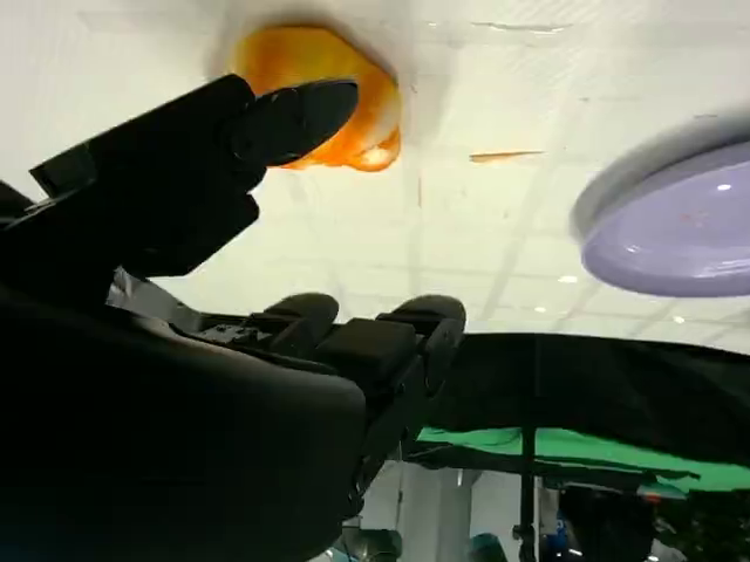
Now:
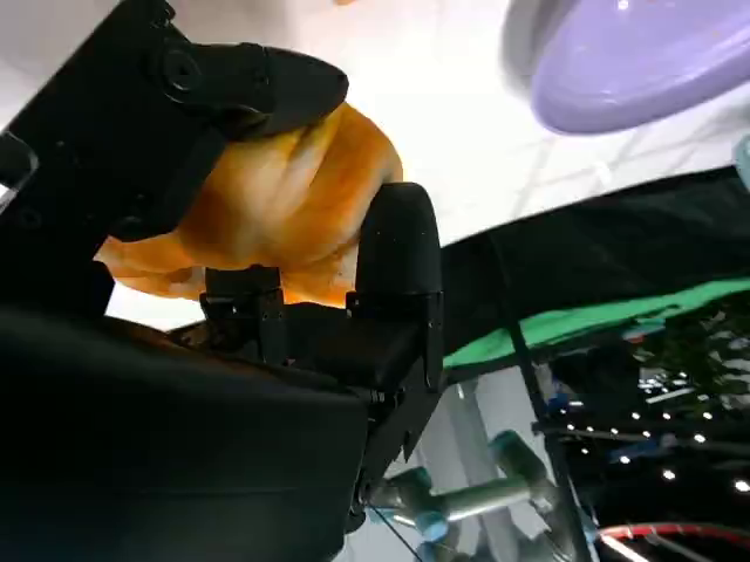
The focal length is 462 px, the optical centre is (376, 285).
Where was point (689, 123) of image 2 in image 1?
[723, 308]
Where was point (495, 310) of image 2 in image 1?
[517, 408]
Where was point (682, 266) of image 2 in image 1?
[710, 438]
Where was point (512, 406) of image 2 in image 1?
[502, 511]
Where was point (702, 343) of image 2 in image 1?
[733, 542]
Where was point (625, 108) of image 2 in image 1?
[658, 279]
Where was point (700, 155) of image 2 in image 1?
[735, 338]
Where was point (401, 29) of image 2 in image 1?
[505, 180]
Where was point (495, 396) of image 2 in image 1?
[490, 493]
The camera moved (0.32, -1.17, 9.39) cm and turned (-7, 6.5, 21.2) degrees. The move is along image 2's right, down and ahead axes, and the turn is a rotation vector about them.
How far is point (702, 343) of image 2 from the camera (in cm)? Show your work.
In image 1: (733, 542)
Lens distortion: small
Corrected for the turn = (733, 542) rotated by (7, -6.5, -21.2) degrees = (694, 339)
Shift in x = 694 - 702 = -8 px, too small to triangulate
Depth ≈ 374.9 cm
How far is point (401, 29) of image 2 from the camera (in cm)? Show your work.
In image 1: (505, 180)
Lens distortion: small
Corrected for the turn = (505, 180) rotated by (7, -6.5, -21.2) degrees = (398, 91)
Shift in y = 91 - 29 = 62 px
Pixels from centre = 91 - 285 = -194 px
Depth = (focal length · move down - pixels from centre · move ahead) / shift = (462 · (-1.17) - (-194) · 9.39) / 62 = (-540.54 - (-1821.66)) / 62 = 1281.12 / 62 = 20.7 cm
